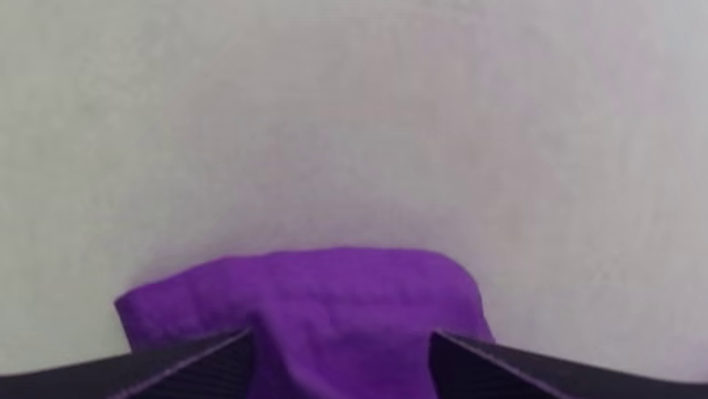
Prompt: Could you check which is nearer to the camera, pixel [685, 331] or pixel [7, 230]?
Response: Pixel [7, 230].

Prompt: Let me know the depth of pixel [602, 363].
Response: 188 millimeters.

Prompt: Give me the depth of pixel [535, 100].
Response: 174 millimeters.

